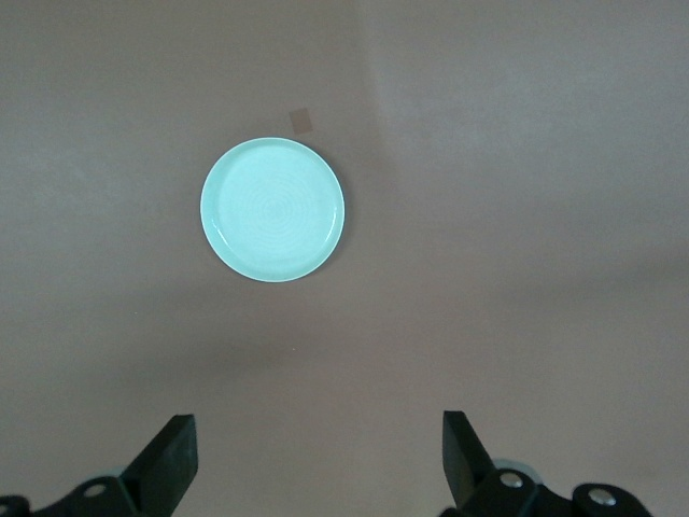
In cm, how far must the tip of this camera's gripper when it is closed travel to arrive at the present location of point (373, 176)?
41.9

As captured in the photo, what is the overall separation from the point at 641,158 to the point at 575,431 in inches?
15.26

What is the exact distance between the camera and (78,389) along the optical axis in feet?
1.928

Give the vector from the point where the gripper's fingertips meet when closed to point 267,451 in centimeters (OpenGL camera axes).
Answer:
(-10.6, -21.2, -44.0)

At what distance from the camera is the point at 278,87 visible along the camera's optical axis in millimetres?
524

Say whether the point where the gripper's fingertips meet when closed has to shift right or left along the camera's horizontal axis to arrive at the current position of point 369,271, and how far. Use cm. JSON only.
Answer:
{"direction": "right", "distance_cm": 4.0}

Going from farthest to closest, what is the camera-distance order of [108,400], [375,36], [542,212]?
[108,400] → [542,212] → [375,36]

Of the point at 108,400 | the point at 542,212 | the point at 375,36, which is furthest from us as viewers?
the point at 108,400

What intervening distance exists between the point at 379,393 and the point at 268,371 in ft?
0.523

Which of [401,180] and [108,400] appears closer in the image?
[401,180]

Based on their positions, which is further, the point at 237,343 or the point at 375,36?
the point at 237,343

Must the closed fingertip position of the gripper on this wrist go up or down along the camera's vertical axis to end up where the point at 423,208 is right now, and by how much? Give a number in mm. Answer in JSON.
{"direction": "up", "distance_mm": 134}

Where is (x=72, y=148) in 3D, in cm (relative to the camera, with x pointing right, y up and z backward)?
(-35.6, 14.9, -53.5)

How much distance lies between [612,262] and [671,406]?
0.777 feet

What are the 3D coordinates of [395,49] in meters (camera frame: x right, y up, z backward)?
(0.059, 0.267, -0.517)

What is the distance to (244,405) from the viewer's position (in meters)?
0.592

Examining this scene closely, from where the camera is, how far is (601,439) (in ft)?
1.976

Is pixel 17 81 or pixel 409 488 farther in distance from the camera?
pixel 409 488

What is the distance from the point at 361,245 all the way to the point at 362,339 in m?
0.132

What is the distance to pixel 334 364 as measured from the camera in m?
0.583

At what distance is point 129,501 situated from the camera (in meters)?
0.102

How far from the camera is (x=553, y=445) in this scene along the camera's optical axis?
0.603m

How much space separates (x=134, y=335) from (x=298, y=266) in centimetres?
25.1

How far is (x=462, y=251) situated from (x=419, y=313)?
102 millimetres

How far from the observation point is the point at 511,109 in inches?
20.81

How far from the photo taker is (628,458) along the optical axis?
1.993ft

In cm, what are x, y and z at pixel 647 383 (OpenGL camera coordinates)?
(42.6, -17.2, -58.8)
